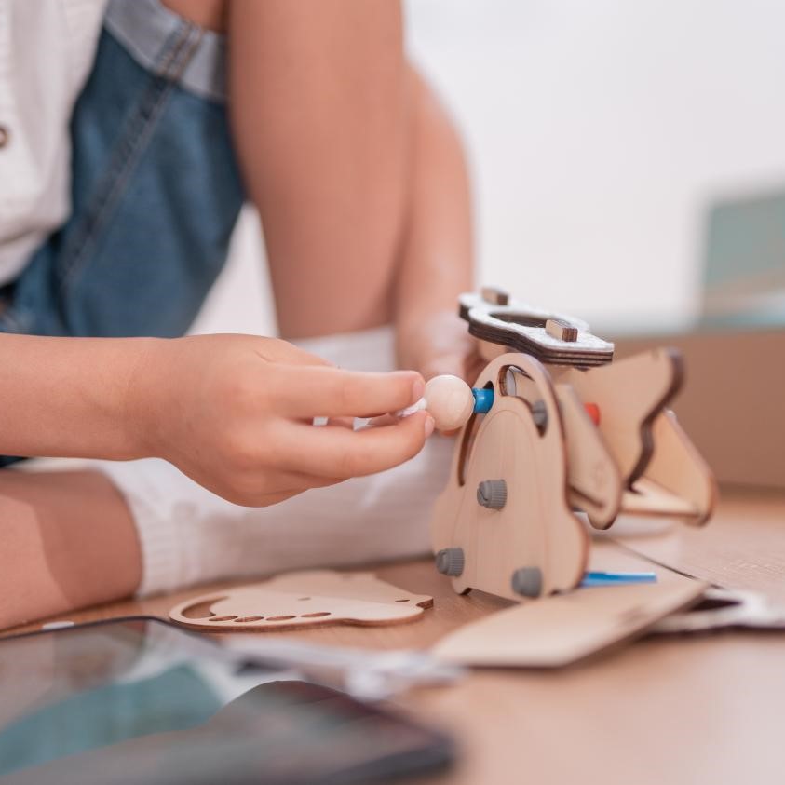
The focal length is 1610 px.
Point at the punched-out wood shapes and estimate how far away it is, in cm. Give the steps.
Position in the image: (303, 602)
Opposite edges: (168, 615), (429, 598)
Span in pixels = √((429 - 168)² + (615 - 598)²) = 262 px
Physical span ≈ 11.0 cm
Depth = focal length · physical span / span in pixels = 1610 · 11.0 / 262 = 67.6 cm
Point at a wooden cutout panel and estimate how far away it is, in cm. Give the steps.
Position in the image: (571, 620)
Opposite edges: (434, 656), (708, 585)
Span in pixels = √((708 - 434)² + (656 - 585)²) = 283 px
Physical span ≈ 10.0 cm
Depth = focal length · physical span / span in pixels = 1610 · 10.0 / 283 = 56.9 cm
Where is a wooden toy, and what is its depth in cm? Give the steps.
Position in the image: (559, 452)
Opposite edges: (494, 593), (609, 343)
Span in pixels = √((609 - 494)² + (593 - 343)²) = 275 px
Physical span ≈ 10.5 cm
Depth = focal length · physical span / span in pixels = 1610 · 10.5 / 275 = 61.5 cm
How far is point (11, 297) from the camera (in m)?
0.870
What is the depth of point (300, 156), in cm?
81.3
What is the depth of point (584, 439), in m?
0.596
